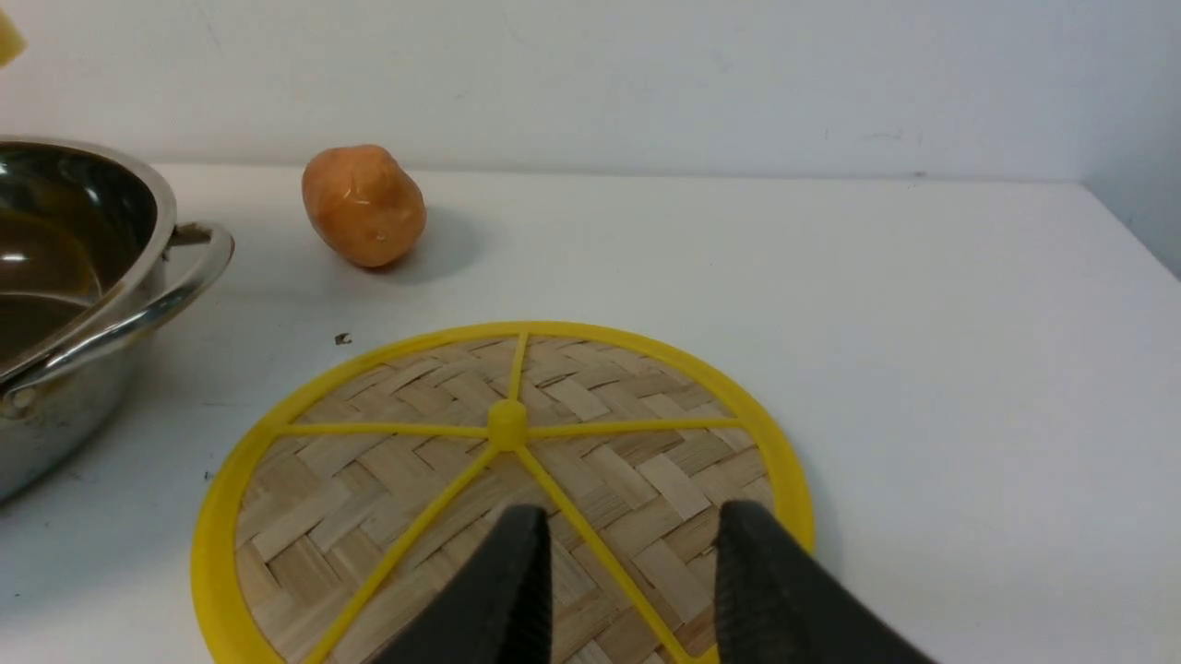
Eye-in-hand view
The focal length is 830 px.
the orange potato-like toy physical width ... 2.9 inches
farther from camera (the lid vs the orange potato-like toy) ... the orange potato-like toy
